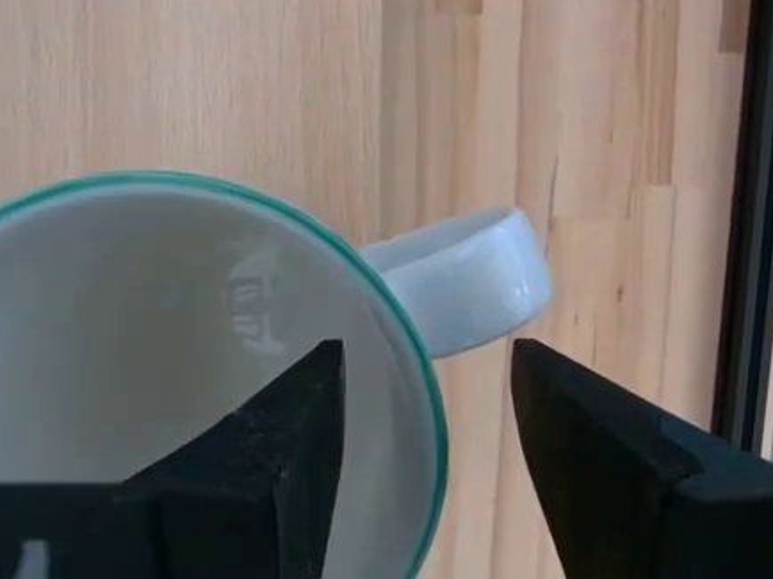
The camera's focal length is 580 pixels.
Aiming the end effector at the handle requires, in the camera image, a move up.
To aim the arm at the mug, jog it 8.0 centimetres left and 0.3 centimetres up.
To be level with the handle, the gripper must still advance 1.9 centimetres.
